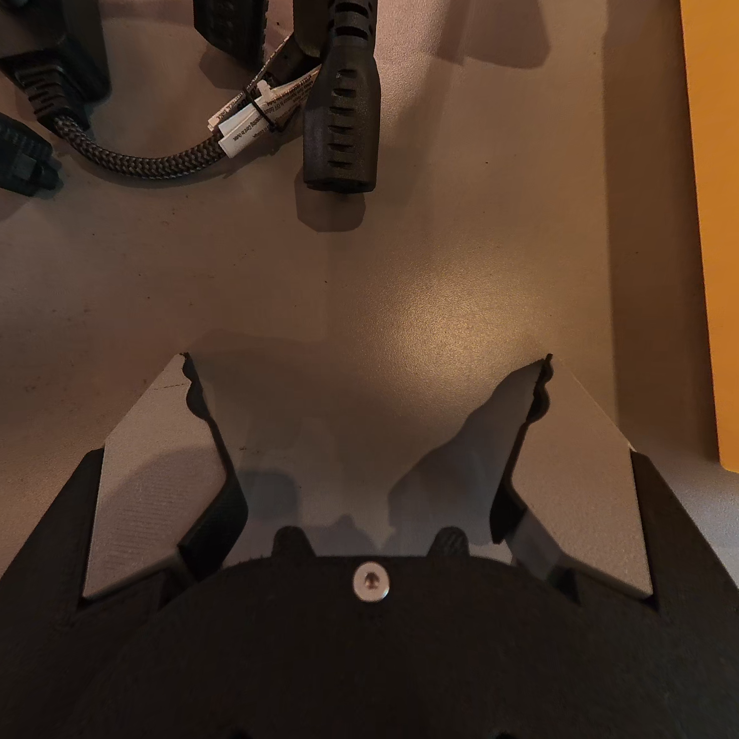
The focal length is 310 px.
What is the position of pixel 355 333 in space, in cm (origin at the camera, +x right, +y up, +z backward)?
(-0.6, 1.6, -14.2)

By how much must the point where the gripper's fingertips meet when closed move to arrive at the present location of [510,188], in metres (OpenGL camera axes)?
(0.070, 0.074, 0.000)

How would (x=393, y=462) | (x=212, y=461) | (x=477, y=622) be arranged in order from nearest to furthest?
(x=477, y=622) < (x=212, y=461) < (x=393, y=462)

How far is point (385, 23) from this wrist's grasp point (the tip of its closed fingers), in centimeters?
17.0

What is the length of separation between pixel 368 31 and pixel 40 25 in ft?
0.471

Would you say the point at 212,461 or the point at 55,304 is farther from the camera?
the point at 55,304

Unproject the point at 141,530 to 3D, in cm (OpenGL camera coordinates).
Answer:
(-4.5, -3.1, -6.0)

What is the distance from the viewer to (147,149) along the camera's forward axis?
15.3cm

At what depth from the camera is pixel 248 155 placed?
15.3 centimetres

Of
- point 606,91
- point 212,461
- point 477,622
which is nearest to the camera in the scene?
point 477,622

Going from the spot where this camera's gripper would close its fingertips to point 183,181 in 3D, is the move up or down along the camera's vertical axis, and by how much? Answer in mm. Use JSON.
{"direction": "up", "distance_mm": 77}

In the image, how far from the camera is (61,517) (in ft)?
0.204

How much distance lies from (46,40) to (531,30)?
230mm

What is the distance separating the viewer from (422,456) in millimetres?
135

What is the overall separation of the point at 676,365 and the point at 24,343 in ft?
0.967

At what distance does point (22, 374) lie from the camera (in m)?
0.136

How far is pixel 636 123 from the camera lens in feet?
0.521

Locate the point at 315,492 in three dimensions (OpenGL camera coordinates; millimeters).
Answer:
(-23, -52, -132)

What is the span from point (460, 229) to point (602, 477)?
12.1cm

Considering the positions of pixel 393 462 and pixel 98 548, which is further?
pixel 393 462

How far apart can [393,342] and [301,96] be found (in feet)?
0.386

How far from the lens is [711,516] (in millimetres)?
133

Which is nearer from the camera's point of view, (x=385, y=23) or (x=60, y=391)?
(x=60, y=391)

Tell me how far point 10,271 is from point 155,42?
137 millimetres

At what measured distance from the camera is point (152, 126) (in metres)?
0.154

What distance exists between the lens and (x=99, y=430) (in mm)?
134

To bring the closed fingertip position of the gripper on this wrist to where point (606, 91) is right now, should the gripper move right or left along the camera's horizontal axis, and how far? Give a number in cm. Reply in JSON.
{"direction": "right", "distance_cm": 12.4}
